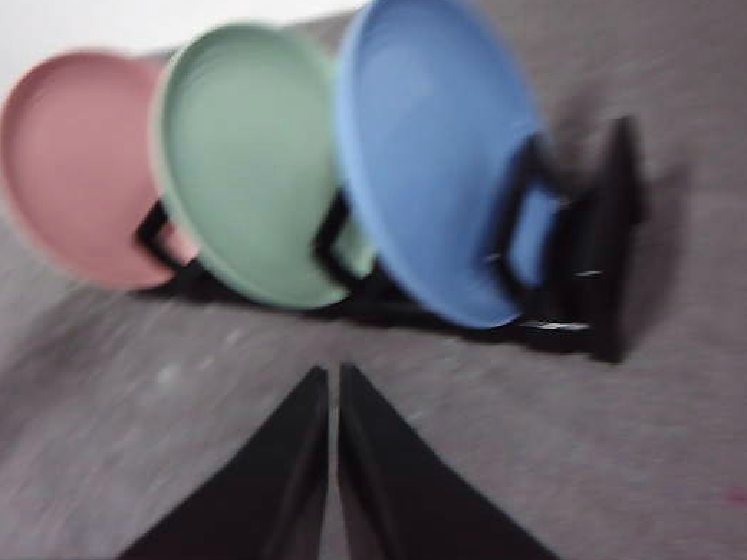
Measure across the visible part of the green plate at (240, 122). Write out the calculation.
Real span ≈ 18.1 cm
Edges: (236, 25), (252, 299)
Span in the image = sqrt((252 - 236)^2 + (299 - 25)^2) = 274 px
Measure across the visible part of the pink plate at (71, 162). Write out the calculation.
Real span ≈ 18.1 cm
Edges: (72, 54), (86, 279)
Span in the image = sqrt((86 - 72)^2 + (279 - 54)^2) = 225 px
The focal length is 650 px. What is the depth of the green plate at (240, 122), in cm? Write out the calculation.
Depth = focal length * real span / span in the image = 650 * 18.1 / 274 = 42.9 cm
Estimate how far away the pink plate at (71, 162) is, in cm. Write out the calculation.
Depth = focal length * real span / span in the image = 650 * 18.1 / 225 = 52.3 cm
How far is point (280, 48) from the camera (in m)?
0.458
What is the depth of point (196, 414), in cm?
45.5
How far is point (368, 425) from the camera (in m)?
0.096
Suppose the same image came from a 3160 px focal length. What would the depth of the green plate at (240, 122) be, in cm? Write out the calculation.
Depth = focal length * real span / span in the image = 3160 * 18.1 / 274 = 208.7 cm
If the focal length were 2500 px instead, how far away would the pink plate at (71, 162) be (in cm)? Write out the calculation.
Depth = focal length * real span / span in the image = 2500 * 18.1 / 225 = 201.1 cm
